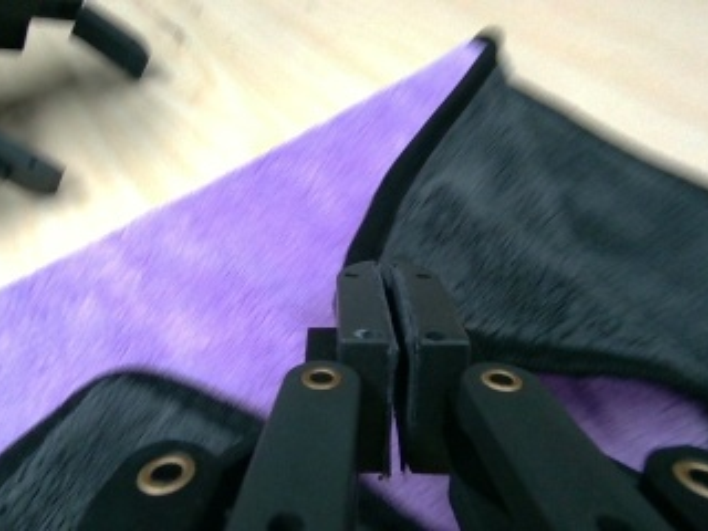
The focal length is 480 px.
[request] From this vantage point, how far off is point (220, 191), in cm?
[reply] 19.0
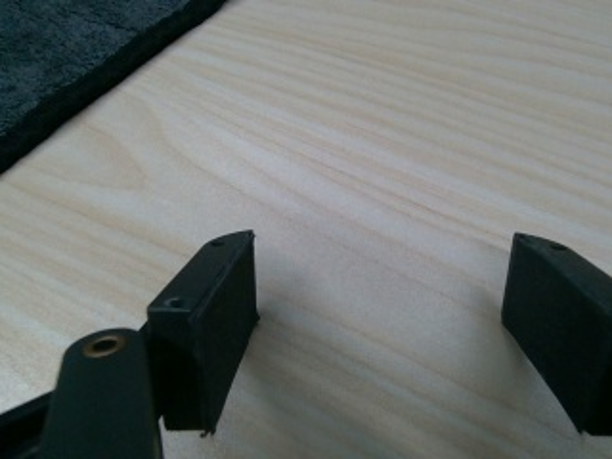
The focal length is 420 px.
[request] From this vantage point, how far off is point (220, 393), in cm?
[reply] 7.2
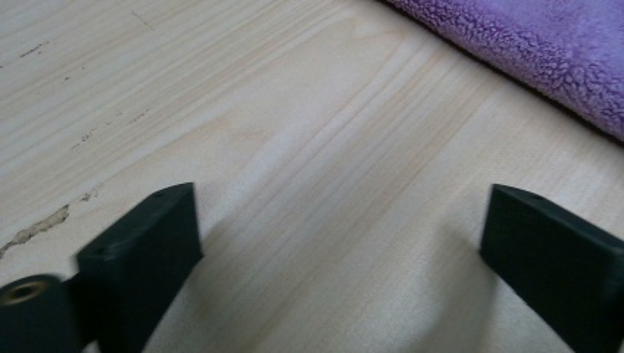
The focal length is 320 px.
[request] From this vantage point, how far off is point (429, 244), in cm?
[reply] 10.1
